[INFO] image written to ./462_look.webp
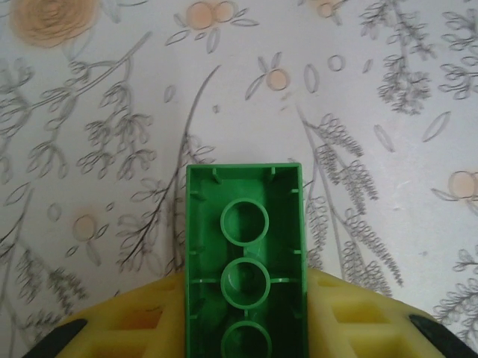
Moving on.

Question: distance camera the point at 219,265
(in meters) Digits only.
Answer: 0.088

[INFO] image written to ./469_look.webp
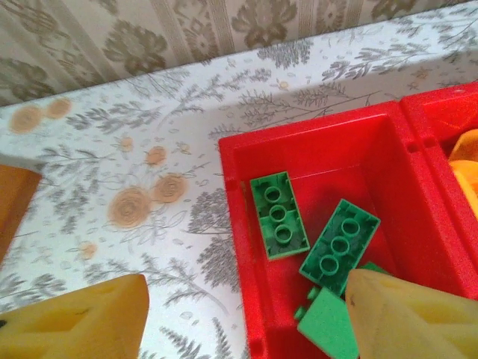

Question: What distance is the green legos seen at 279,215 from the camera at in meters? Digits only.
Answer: 0.229

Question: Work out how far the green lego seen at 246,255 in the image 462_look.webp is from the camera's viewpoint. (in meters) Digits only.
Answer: 0.084

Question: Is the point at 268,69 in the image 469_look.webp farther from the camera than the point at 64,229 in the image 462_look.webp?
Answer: yes

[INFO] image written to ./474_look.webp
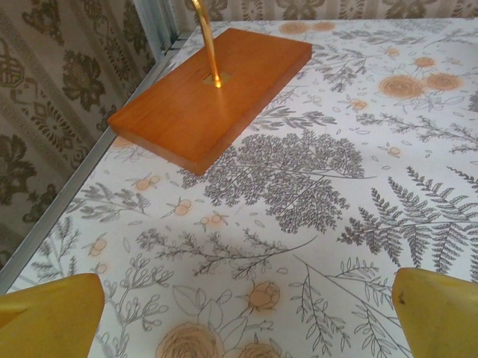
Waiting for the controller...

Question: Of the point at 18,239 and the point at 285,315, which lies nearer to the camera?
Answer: point at 285,315

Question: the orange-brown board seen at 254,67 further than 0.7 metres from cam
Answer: no

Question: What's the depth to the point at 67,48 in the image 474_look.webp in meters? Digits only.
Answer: 0.321

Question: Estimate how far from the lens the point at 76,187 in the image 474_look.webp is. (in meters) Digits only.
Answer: 0.259

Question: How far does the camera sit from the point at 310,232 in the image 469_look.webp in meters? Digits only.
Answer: 0.238

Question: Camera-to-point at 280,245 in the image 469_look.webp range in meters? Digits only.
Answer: 0.221

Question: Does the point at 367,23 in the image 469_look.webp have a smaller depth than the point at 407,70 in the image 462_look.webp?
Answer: no

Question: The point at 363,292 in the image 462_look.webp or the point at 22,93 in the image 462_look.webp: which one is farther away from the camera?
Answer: point at 22,93 in the image 462_look.webp

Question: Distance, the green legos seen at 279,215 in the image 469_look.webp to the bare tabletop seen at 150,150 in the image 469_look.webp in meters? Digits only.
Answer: 0.148

